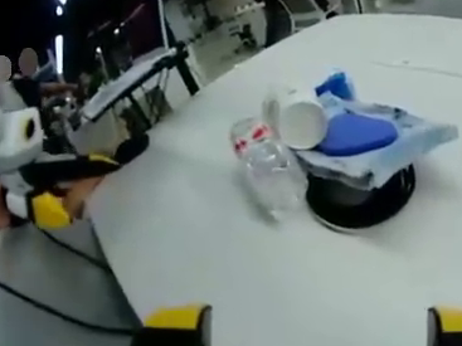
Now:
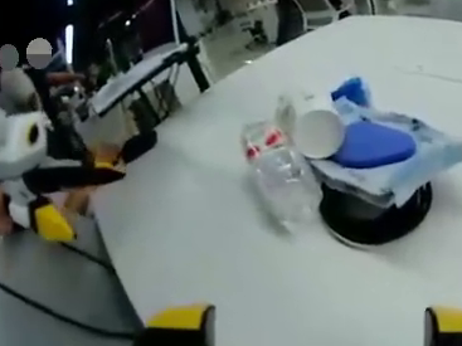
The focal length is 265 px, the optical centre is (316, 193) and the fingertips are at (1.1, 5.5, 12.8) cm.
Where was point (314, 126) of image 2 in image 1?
[298, 119]
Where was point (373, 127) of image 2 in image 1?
[356, 118]
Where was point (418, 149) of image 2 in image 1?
[399, 134]
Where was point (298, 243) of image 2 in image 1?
[286, 231]
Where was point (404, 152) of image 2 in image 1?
[386, 139]
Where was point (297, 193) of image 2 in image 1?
[283, 181]
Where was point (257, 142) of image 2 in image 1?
[244, 137]
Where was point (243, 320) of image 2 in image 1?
[235, 310]
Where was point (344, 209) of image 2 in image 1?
[329, 196]
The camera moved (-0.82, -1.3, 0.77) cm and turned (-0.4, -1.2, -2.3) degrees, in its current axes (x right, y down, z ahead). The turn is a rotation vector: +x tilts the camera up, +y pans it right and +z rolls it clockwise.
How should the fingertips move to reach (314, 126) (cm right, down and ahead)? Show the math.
In image 1: (298, 119)
Lens distortion: too large to triangulate
Depth ≈ 25.2 cm
Right of the camera ≈ -0.2 cm
Down from the camera ≈ -6.6 cm
From the fingertips = (right, down, depth) - fingertips = (-0.2, -6.6, 25.2) - (1.1, 5.5, 12.8) = (-1.3, -12.1, 12.4) cm
Between the fingers? no
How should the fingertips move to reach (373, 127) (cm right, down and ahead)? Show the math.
In image 1: (356, 118)
Lens distortion: small
With the camera's turn undone = (356, 118) rotated by (0.4, 1.2, 2.3) degrees = (365, 118)
Shift in y = 118 - 127 = -9 px, too small to triangulate
Depth ≈ 29.7 cm
Right of the camera ≈ 6.6 cm
Down from the camera ≈ -7.7 cm
From the fingertips = (right, down, depth) - fingertips = (6.6, -7.7, 29.7) - (1.1, 5.5, 12.8) = (5.5, -13.2, 16.9) cm
Between the fingers? no
